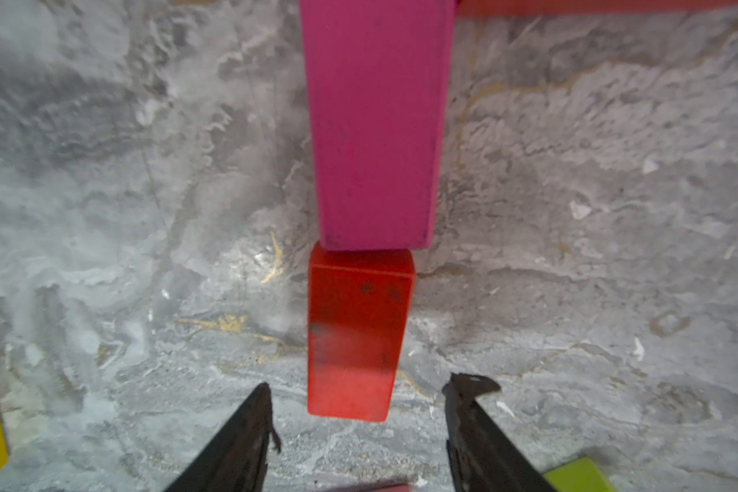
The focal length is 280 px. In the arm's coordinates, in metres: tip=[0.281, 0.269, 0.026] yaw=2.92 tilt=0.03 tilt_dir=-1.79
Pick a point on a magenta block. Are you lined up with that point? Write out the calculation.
Magenta block: pixel (375, 44)
Where the gripper would land: (362, 400)
Error right in the picture ≈ 0.001 m
Error up in the picture ≈ 0.096 m
Picture right, in the arm's axes = (cos(yaw), sin(yaw)) = (cos(2.92), sin(2.92)) = (-0.976, 0.220)
Picture up, in the arm's axes = (-sin(yaw), cos(yaw)) = (-0.220, -0.976)
Move = error right × picture right + error up × picture up = 0.001 × (-0.976, 0.220) + 0.096 × (-0.220, -0.976) = (-0.022, -0.093) m
Goal = tip + move = (0.281, 0.269) + (-0.022, -0.093) = (0.259, 0.176) m
Distance to move = √((-0.022)² + (-0.093)²) = 0.096 m
Lined up (within 0.02 m)? 0.096 ≥ 0.02, so no
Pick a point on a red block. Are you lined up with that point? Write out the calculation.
Red block: pixel (361, 284)
Where the gripper would land: (362, 400)
Error right in the picture ≈ -0.001 m
Error up in the picture ≈ 0.047 m
Picture right, in the arm's axes = (cos(yaw), sin(yaw)) = (cos(2.92), sin(2.92)) = (-0.976, 0.220)
Picture up, in the arm's axes = (-sin(yaw), cos(yaw)) = (-0.220, -0.976)
Move = error right × picture right + error up × picture up = -0.001 × (-0.976, 0.220) + 0.047 × (-0.220, -0.976) = (-0.009, -0.046) m
Goal = tip + move = (0.281, 0.269) + (-0.009, -0.046) = (0.272, 0.223) m
Distance to move = √((-0.009)² + (-0.046)²) = 0.047 m
Lined up (within 0.02 m)? 0.047 ≥ 0.02, so no
